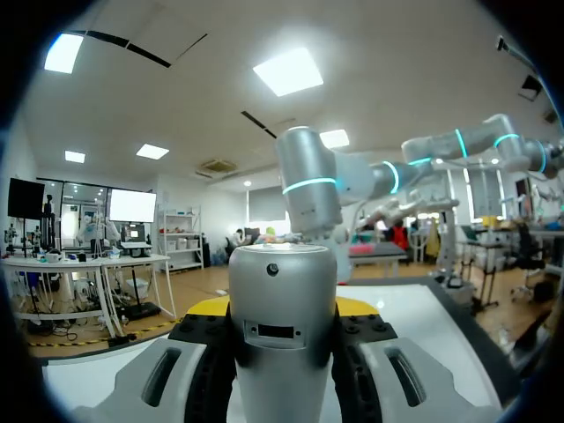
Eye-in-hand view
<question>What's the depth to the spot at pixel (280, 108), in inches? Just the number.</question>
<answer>90.2</answer>
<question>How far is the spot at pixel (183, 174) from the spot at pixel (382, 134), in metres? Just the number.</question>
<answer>4.843</answer>
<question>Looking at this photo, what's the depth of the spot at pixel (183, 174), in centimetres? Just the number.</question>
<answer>446.4</answer>
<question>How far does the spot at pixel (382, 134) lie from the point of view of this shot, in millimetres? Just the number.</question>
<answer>2864</answer>
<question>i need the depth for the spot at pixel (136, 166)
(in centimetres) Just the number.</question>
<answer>334.5</answer>
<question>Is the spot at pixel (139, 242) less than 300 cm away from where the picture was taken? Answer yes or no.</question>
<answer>Yes</answer>
